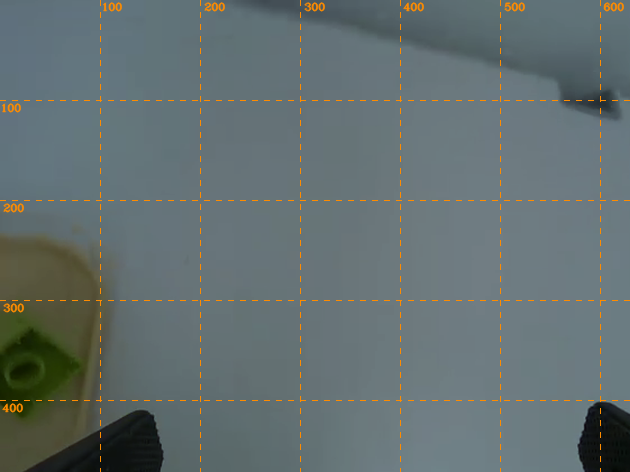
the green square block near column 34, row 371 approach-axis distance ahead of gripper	84 mm.
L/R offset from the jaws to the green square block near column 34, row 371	Left by 150 mm.
